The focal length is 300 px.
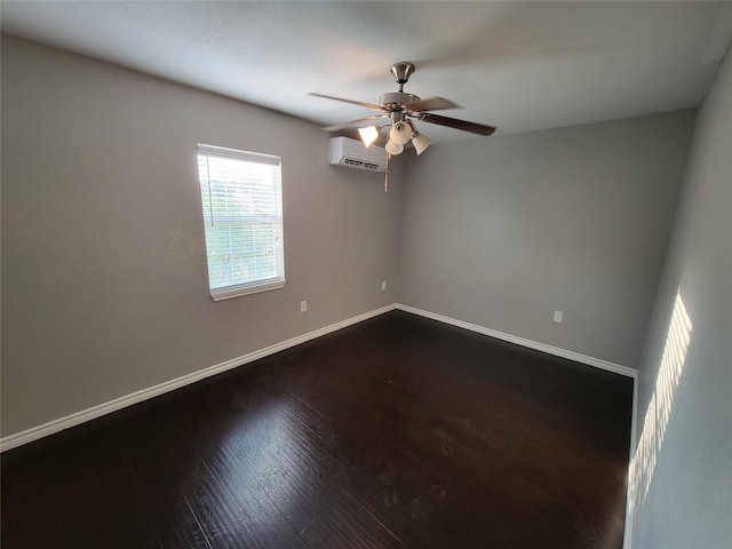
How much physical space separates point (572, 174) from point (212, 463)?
12.5 ft

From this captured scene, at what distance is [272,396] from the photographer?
95.1 inches

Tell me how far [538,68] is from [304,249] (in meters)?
2.42

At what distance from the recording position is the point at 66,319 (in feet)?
6.36

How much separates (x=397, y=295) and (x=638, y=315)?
275 cm

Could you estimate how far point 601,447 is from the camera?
2.00 m

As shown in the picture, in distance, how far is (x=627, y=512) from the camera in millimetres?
1547

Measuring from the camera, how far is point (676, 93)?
2.07 metres

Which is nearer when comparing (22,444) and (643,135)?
(22,444)

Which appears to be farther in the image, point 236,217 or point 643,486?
point 236,217

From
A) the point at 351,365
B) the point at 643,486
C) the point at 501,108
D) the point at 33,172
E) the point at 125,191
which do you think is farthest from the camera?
the point at 351,365

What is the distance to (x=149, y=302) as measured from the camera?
2.26m

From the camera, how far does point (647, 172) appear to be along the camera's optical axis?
2.59m

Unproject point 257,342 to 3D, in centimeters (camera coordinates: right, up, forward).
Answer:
(-108, -68, 299)

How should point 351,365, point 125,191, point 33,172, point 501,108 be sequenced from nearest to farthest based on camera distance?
1. point 33,172
2. point 125,191
3. point 501,108
4. point 351,365

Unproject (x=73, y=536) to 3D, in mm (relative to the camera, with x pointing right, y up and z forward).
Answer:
(-1333, -1197, 1370)

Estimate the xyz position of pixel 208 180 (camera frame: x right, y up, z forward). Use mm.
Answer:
(-1285, 771, 2455)

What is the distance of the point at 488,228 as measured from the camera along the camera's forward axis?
141 inches

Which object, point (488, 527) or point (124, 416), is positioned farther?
point (124, 416)

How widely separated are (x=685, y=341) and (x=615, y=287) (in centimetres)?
194

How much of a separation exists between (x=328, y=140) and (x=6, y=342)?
114 inches

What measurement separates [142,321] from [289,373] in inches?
48.3

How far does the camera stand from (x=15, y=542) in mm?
1327
